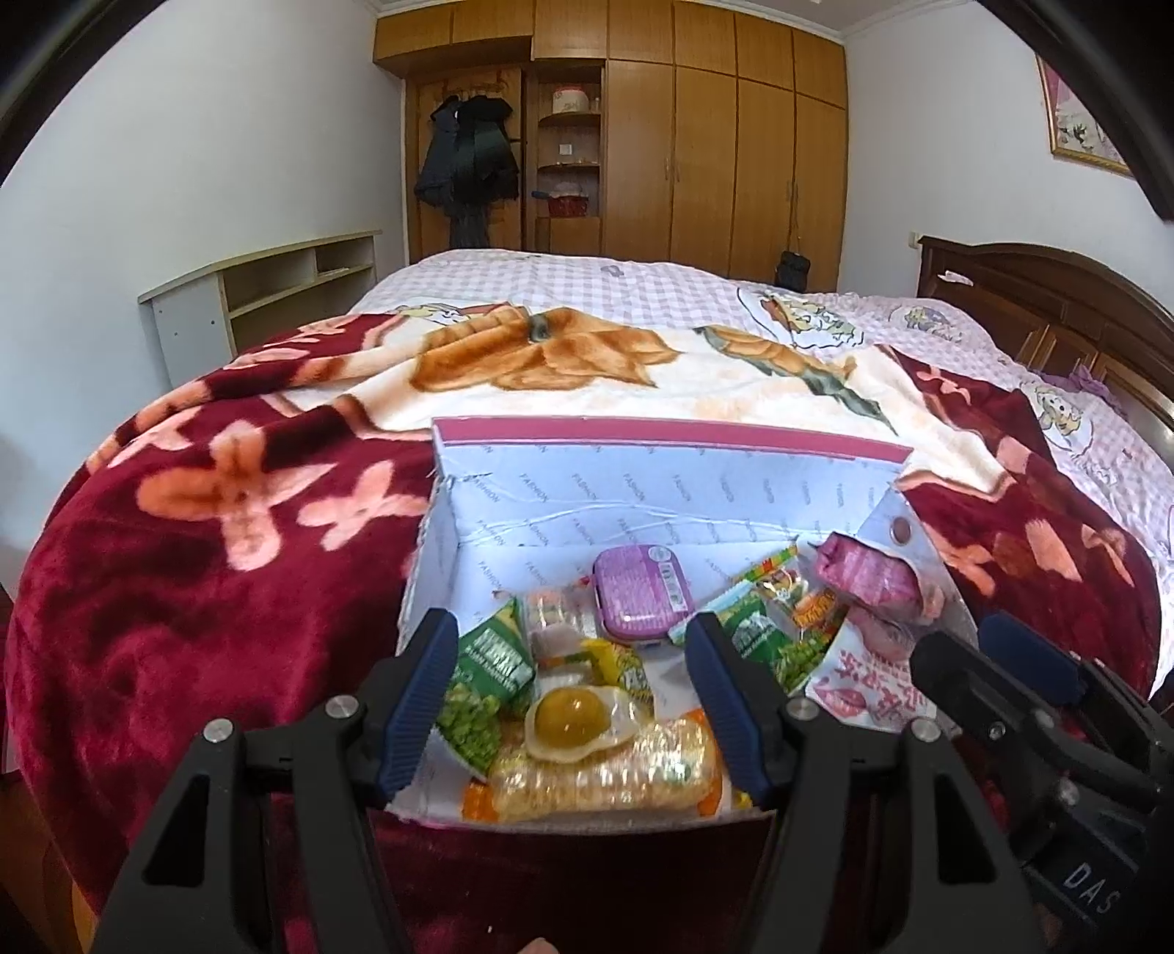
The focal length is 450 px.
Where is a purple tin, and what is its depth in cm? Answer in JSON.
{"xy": [643, 591], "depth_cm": 22.1}
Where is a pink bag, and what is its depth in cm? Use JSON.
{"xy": [874, 580], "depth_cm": 18.1}
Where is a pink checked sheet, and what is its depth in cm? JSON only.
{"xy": [588, 279], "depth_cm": 84.6}
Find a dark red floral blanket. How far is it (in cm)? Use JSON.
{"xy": [221, 573], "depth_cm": 22.6}
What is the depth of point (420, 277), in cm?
88.0
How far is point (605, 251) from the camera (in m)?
2.438
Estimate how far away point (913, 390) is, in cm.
53.3
